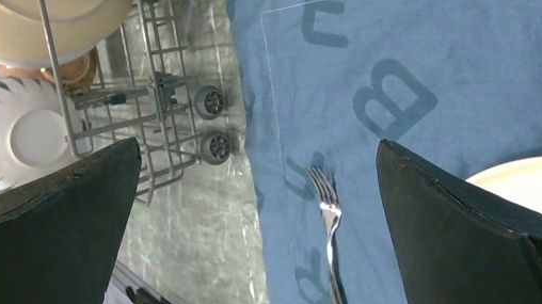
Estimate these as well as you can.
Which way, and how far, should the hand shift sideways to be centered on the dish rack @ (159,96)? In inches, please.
4in to the left.
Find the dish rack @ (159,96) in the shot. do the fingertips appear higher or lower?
Lower.
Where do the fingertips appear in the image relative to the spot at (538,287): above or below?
Above.
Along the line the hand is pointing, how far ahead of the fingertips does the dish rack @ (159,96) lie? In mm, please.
172mm.
